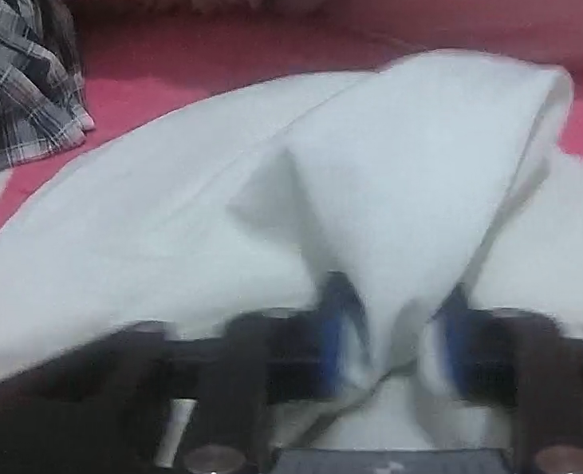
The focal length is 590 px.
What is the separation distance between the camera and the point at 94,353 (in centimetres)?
8.9

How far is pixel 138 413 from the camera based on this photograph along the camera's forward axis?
74mm

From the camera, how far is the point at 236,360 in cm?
8.6

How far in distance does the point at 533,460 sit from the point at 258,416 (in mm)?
33

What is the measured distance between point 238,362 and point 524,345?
43 millimetres

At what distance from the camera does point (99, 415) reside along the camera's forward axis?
7.0 cm

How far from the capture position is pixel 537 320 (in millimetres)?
94

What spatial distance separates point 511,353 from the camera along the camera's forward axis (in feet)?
0.279

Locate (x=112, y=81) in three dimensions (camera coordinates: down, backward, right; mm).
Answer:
(-96, -361, -118)

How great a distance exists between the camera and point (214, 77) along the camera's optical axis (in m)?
0.332

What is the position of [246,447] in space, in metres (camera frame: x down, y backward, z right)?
(0.024, -0.065, -0.006)

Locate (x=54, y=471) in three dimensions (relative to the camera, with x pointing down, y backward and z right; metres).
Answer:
(0.026, -0.059, -0.027)

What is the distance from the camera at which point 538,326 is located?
9.1 cm

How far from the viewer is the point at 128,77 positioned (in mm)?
357
